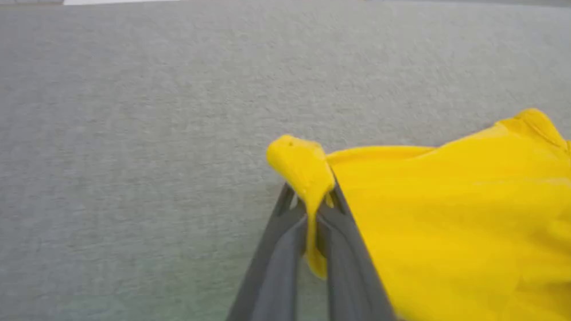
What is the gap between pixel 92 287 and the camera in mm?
122

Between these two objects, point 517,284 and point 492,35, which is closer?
point 517,284

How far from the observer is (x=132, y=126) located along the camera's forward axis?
16.3cm

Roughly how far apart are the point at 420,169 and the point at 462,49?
0.16 metres

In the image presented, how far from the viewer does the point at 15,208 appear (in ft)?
0.44

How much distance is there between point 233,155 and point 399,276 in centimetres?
10.2

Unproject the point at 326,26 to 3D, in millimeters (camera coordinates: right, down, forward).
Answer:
(34, -114, 232)

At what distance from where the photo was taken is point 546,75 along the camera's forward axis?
0.23m

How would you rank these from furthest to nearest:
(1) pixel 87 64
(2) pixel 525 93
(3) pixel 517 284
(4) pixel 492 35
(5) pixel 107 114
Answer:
(4) pixel 492 35 > (2) pixel 525 93 > (1) pixel 87 64 > (5) pixel 107 114 > (3) pixel 517 284

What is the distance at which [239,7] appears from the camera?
0.781 ft

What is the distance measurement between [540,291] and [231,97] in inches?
7.59

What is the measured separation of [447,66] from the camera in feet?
0.71

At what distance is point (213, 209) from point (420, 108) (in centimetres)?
15.0

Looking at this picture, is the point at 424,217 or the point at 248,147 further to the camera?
the point at 248,147

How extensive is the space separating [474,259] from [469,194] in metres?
0.03

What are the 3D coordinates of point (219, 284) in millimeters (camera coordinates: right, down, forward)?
(-29, 54, 126)

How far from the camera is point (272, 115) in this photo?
17.5cm

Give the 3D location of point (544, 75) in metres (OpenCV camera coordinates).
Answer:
(0.230, -0.075, 0.229)

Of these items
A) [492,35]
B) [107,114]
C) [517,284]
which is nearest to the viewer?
[517,284]

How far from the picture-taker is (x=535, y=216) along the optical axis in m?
0.13

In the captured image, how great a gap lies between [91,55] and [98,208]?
116 mm

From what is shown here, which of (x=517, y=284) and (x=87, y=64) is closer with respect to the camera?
(x=517, y=284)

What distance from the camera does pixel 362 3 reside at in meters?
0.26
